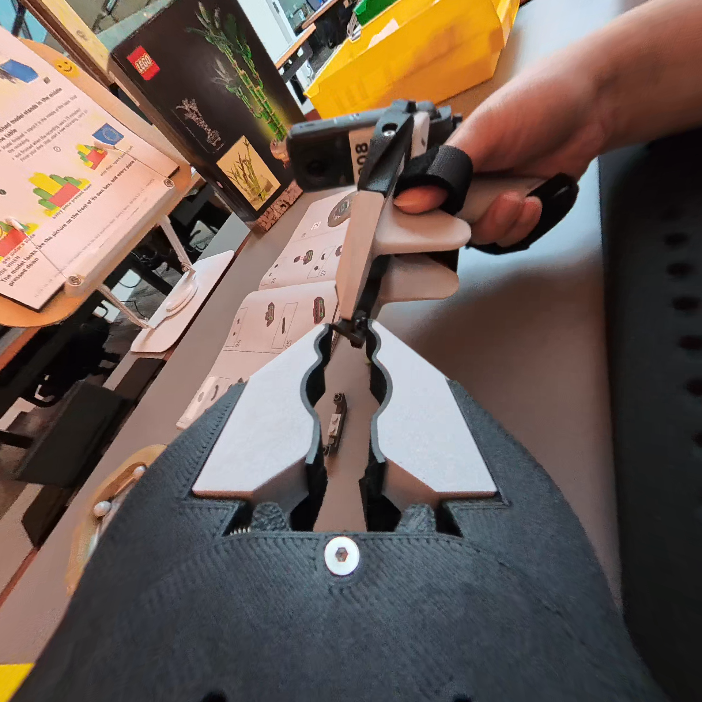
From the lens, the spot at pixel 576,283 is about 19 centimeters away.
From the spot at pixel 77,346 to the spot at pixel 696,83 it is 244 centimeters.
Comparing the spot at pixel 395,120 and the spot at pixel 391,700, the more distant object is the spot at pixel 395,120.
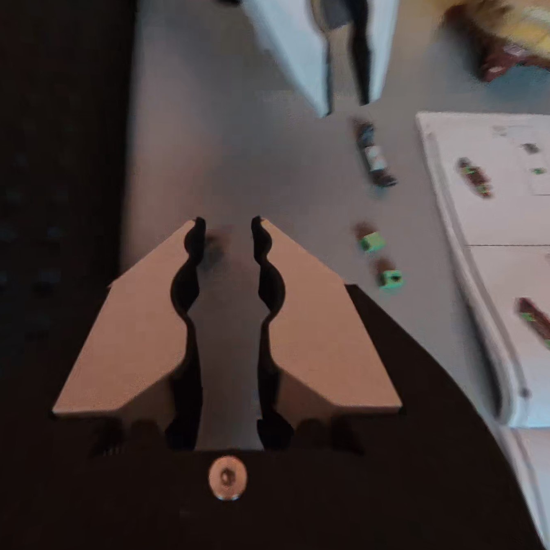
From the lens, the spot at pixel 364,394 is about 7 centimeters away.
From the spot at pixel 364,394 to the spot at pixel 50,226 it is 16 centimeters.
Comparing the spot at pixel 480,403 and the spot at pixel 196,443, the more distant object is the spot at pixel 480,403.
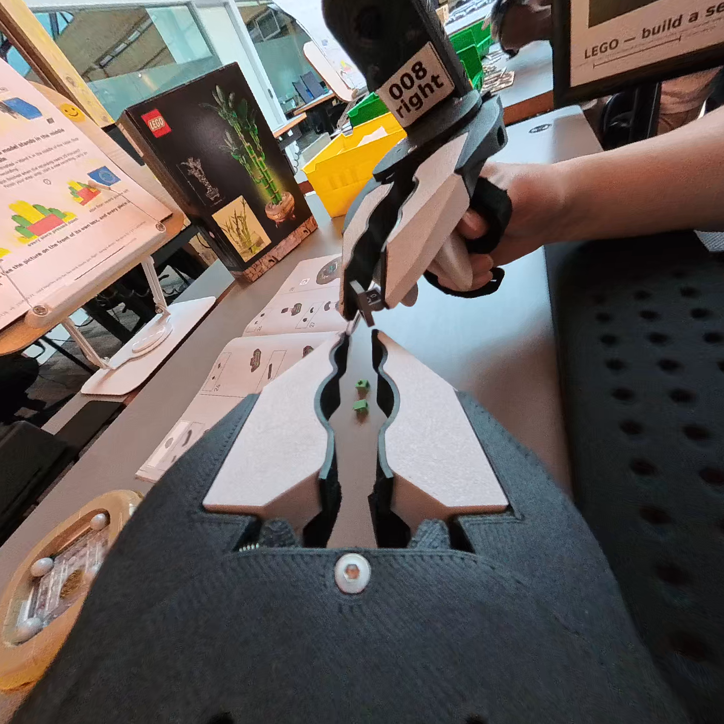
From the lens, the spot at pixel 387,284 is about 12 centimeters away.
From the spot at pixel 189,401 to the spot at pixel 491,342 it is 34 centimeters.
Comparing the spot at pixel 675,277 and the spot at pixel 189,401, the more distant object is the spot at pixel 189,401.
